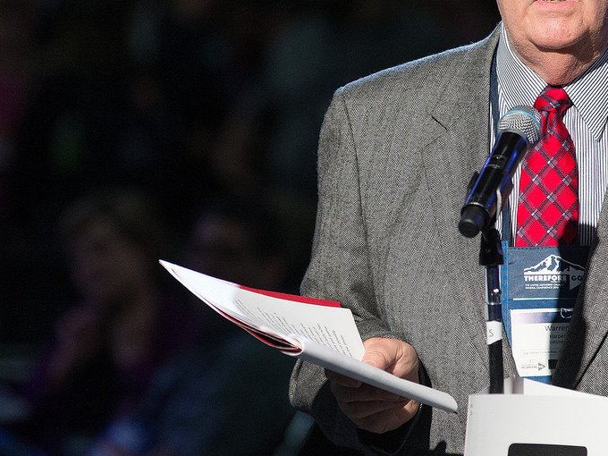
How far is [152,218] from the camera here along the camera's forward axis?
37.3 feet

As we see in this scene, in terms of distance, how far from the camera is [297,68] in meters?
14.9

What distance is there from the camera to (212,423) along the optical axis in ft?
31.7

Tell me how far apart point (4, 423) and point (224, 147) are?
4952 millimetres

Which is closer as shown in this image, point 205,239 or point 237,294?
point 237,294

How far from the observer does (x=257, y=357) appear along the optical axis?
9.72 meters

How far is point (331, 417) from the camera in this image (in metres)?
4.38

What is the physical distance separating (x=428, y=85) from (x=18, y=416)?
570cm

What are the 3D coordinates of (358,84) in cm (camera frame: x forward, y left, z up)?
(471, -7, 18)

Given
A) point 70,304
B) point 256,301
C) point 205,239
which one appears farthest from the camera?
point 70,304

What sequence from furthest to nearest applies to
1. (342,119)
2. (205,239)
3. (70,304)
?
(70,304)
(205,239)
(342,119)

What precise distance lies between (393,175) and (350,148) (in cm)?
12

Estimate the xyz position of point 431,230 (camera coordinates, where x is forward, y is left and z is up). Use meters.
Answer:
(4.43, -0.15, 0.00)

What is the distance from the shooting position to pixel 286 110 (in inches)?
596

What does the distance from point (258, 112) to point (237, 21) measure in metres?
1.77

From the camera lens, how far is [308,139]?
48.8 feet

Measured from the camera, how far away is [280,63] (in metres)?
15.2

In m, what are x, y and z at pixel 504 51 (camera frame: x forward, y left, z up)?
(4.61, -0.25, 0.22)

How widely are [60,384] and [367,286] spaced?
666cm

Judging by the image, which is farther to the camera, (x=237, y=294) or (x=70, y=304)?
(x=70, y=304)

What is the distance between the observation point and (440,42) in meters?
14.1

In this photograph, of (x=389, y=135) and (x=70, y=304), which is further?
(x=70, y=304)

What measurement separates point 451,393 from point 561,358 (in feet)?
0.52
